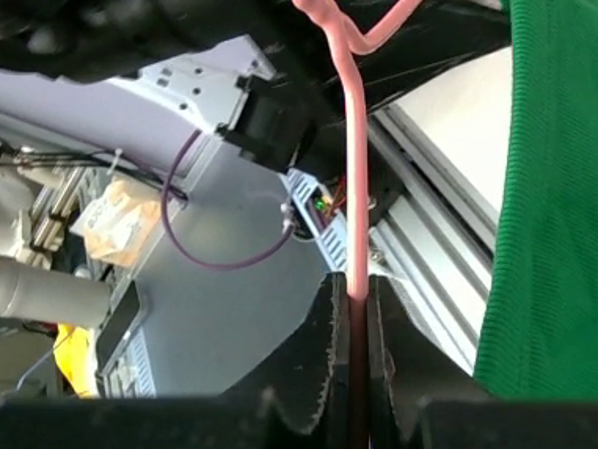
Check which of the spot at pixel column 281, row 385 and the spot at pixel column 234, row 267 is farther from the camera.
the spot at pixel column 234, row 267
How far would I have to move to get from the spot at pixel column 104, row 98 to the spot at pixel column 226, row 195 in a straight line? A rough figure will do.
211 millimeters
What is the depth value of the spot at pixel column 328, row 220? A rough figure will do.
659 millimeters
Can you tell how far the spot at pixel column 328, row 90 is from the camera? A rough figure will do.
240 millimeters
